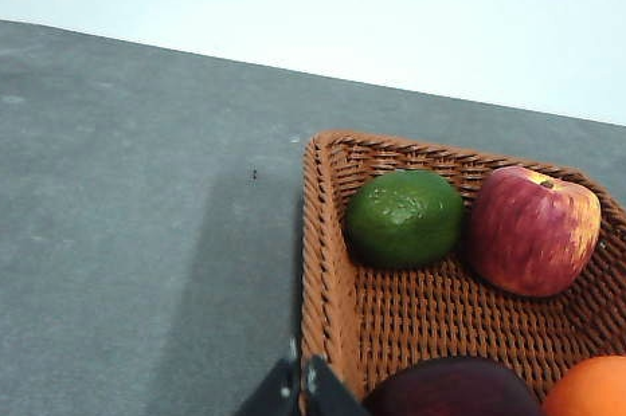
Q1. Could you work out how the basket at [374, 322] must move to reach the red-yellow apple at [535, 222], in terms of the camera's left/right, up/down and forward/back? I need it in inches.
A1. Right by 3.5 inches, up by 2.1 inches and forward by 0.3 inches.

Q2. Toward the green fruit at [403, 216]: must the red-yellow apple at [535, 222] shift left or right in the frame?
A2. Left.

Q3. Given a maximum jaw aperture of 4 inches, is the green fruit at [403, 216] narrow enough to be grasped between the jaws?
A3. Yes.

